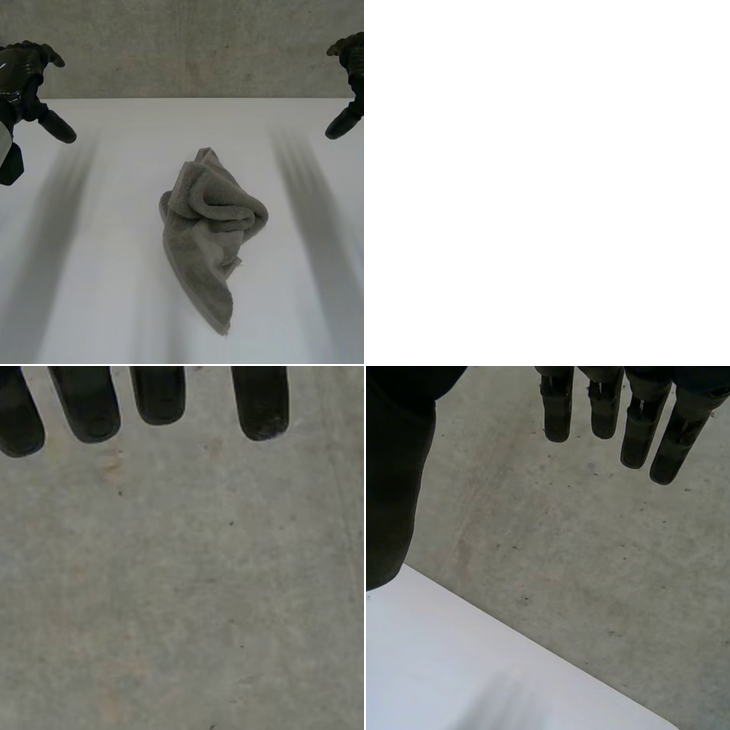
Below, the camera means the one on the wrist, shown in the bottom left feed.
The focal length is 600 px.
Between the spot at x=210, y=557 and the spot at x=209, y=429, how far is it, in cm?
13.9 cm.
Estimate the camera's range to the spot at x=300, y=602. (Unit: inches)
26.3 in.
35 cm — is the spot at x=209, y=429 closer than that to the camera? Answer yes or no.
No.
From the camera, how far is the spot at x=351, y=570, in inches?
26.4 in.
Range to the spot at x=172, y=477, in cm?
67.0 cm.
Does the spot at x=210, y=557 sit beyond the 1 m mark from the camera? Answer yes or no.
No.
